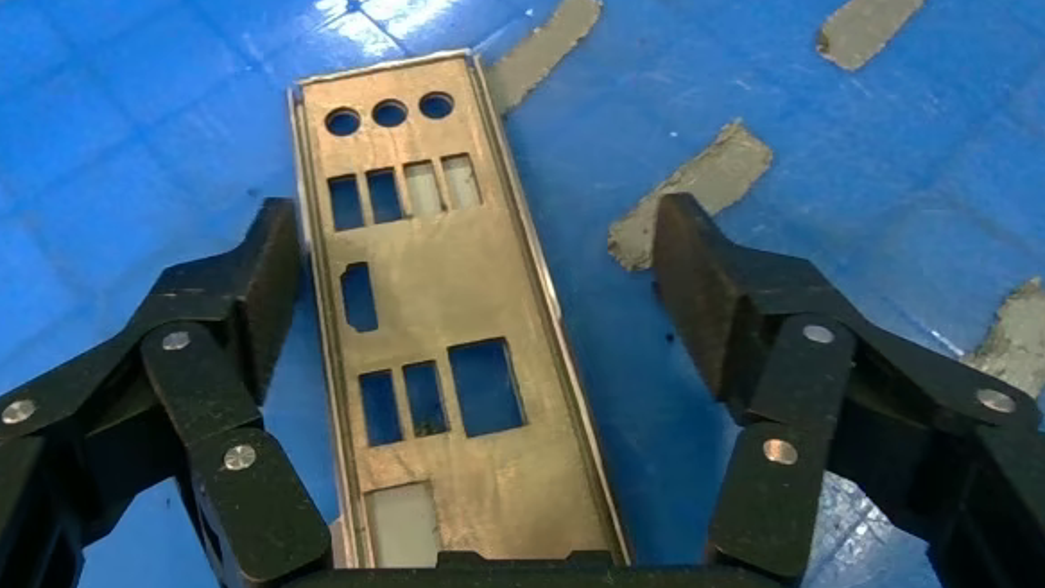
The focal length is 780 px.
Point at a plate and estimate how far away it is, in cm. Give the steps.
Pixel: (452, 287)
Edge pixels: (322, 328), (557, 304)
Apparent size = √((557 − 322)² + (328 − 304)²) = 236 px
True size ≈ 4.7 cm
Distance = focal length × true size / apparent size = 780 × 4.7 / 236 = 15.5 cm
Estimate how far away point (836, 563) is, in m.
0.132
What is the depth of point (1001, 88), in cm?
17.5
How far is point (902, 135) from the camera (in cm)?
17.0
